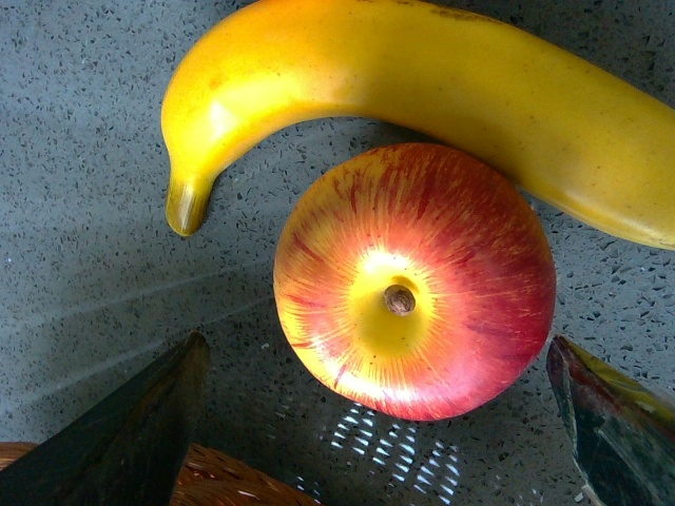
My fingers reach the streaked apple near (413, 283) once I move 0.9 cm right, 1.6 cm up and 0.4 cm forward.
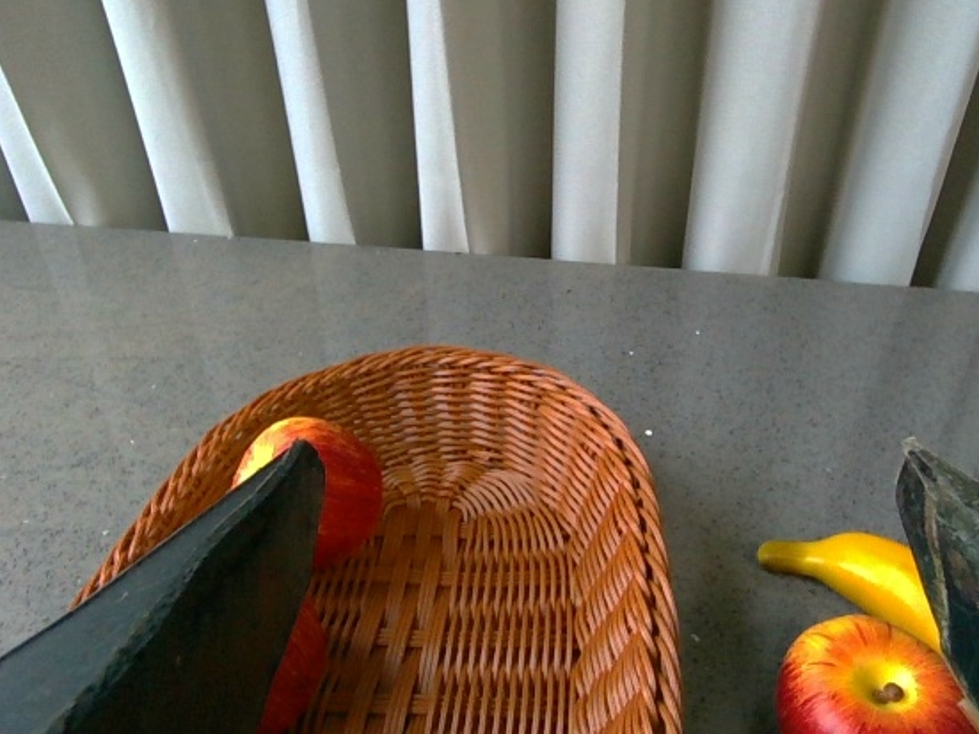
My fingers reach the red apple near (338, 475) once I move 10.1 cm left, 15.7 cm down and 16.9 cm forward.
